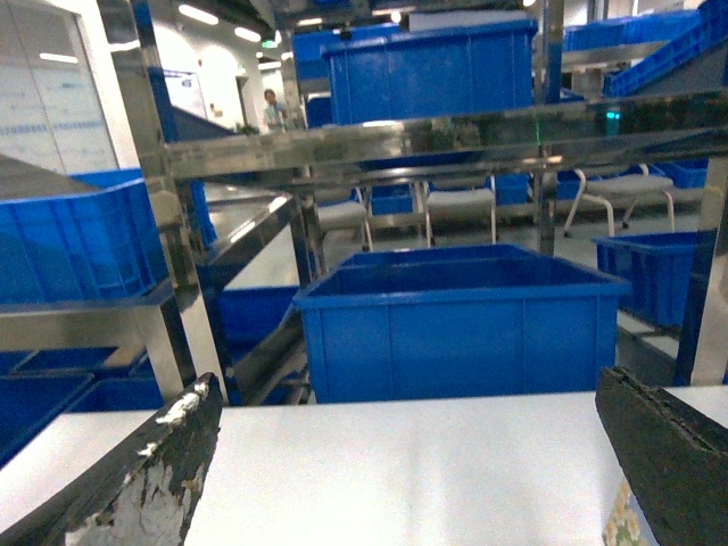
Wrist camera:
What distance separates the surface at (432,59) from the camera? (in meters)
0.747 m
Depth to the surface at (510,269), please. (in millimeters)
967 mm
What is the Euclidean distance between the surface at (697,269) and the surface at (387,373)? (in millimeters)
420 mm
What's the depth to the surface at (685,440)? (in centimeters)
7.7 cm
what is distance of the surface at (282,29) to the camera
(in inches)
44.0 in
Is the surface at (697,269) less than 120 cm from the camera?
yes
